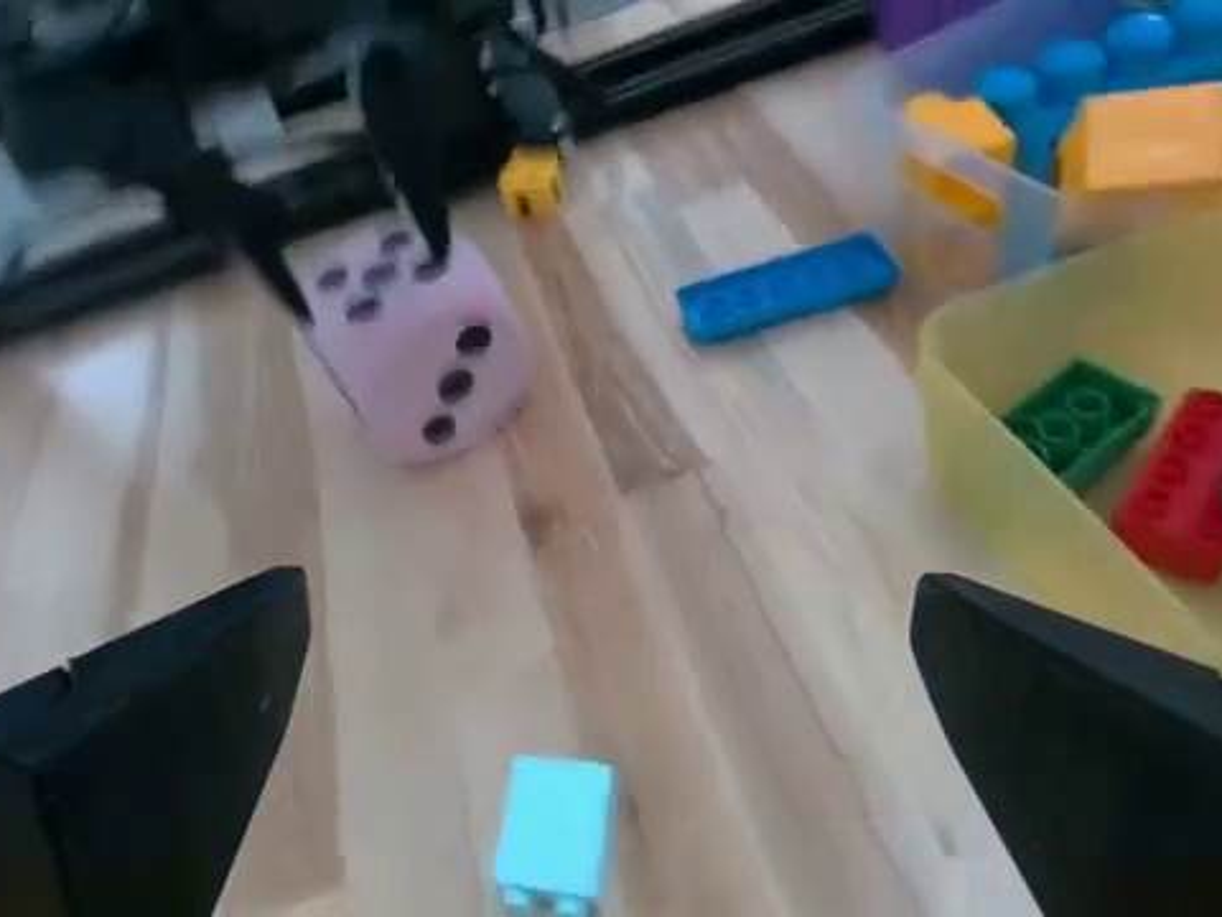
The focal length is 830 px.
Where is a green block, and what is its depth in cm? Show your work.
Pixel: (1083, 416)
Edges: (1051, 380), (1123, 452)
Apparent span = √((1123 − 1051)² + (452 − 380)²) = 102 px
Actual span ≈ 3.4 cm
Distance = focal length × actual span / apparent span = 830 × 3.4 / 102 = 27.7 cm
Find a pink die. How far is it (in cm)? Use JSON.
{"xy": [421, 342], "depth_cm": 33.7}
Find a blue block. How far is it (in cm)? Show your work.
Pixel: (833, 276)
Edges: (684, 317), (890, 258)
Apparent span = √((890 − 684)² + (317 − 258)²) = 214 px
Actual span ≈ 9.7 cm
Distance = focal length × actual span / apparent span = 830 × 9.7 / 214 = 37.6 cm
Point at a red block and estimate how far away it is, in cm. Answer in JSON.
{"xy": [1179, 523], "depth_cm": 25.8}
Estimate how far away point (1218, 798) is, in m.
0.07
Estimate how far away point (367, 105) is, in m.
0.32
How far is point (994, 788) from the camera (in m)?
0.09
